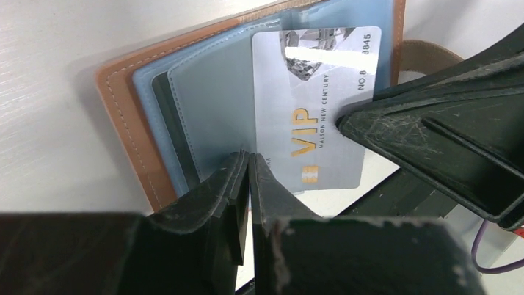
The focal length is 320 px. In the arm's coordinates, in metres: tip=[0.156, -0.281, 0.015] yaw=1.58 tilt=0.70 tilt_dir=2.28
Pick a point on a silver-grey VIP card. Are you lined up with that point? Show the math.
Silver-grey VIP card: pixel (309, 104)
Spot straight below the gripper: (237, 148)
Offset right in the image: about 0.028 m
Offset up in the image: about 0.024 m
Image right, in the arm's axes = (cos(yaw), sin(yaw)) = (cos(1.58), sin(1.58)) = (-0.009, 1.000)
Image up, in the arm's axes = (-sin(yaw), cos(yaw)) = (-1.000, -0.009)
Move = offset right * image right + offset up * image up = 0.028 * (-0.009, 1.000) + 0.024 * (-1.000, -0.009) = (-0.024, 0.028) m
Target = tip + move = (0.156, -0.281) + (-0.024, 0.028) = (0.132, -0.253) m
Length of the move = sqrt((-0.024)^2 + 0.028^2) = 0.037 m
Lined up (within 0.02 m)? 0.037 >= 0.02, so no
